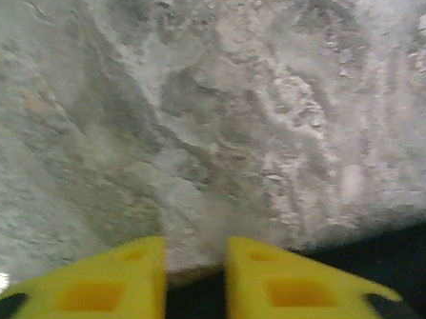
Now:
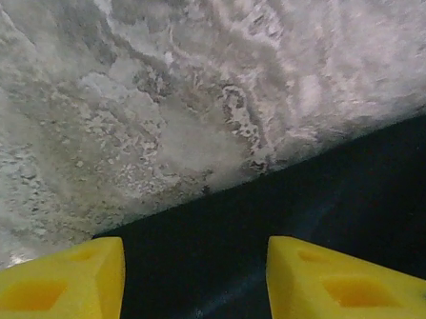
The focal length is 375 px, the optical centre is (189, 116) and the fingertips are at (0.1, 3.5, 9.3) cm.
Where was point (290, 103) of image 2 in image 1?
[331, 192]
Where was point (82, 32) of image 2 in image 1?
[130, 124]
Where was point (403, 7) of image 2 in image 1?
out of view
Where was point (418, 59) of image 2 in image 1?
out of view
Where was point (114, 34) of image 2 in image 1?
[161, 126]
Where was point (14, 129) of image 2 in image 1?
[58, 213]
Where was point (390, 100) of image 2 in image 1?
out of view
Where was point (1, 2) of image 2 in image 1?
[56, 95]
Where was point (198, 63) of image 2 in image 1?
[242, 153]
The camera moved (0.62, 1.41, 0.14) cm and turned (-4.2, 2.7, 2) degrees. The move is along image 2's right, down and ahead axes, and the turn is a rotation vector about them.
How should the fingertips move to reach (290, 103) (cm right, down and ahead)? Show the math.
Same point in image 1: (331, 192)
Lens distortion: small
Corrected for the turn = (331, 192) rotated by (4.2, -2.7, -2) degrees = (312, 158)
Shift in y = 158 - 103 = 55 px
Pixels from centre = 158 - 116 = 42 px
Depth = (focal length · move down - pixels from centre · move ahead) / shift = (375 · 1.41 - 42 · 0.14) / 55 = (528.75 - 5.88) / 55 = 522.87 / 55 = 9.5 cm
Right of the camera = (x - centre x) · depth / focal length = (290 - 189) · 9.5 / 375 = 2.6 cm
Down from the camera = (y - centre y) · depth / focal length = (103 - 116) · 9.5 / 375 = -0.3 cm
Offset = (right, down, depth) - fingertips = (2.6, -0.3, 9.5) - (0.1, 3.5, 9.3) = (2.5, -3.8, 0.2) cm
Would closing now pinch that exact spot? no
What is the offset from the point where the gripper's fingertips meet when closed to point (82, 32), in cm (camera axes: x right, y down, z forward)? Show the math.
Same point in image 1: (130, 124)
Lens distortion: small
Corrected for the turn = (130, 124) rotated by (4.2, -2.7, -2) degrees = (112, 99)
Shift in y = 99 - 32 = 67 px
Pixels from centre = 99 - 116 = -17 px
Depth = (focal length · move down - pixels from centre · move ahead) / shift = (375 · 1.41 - (-17) · 0.14) / 67 = (528.75 - (-2.38)) / 67 = 531.13 / 67 = 7.9 cm
Right of the camera = (x - centre x) · depth / focal length = (82 - 189) · 7.9 / 375 = -2.3 cm
Down from the camera = (y - centre y) · depth / focal length = (32 - 116) · 7.9 / 375 = -1.8 cm
Offset = (right, down, depth) - fingertips = (-2.3, -1.8, 7.9) - (0.1, 3.5, 9.3) = (-2.4, -5.3, -1.4) cm
Would closing now pinch that exact spot? no
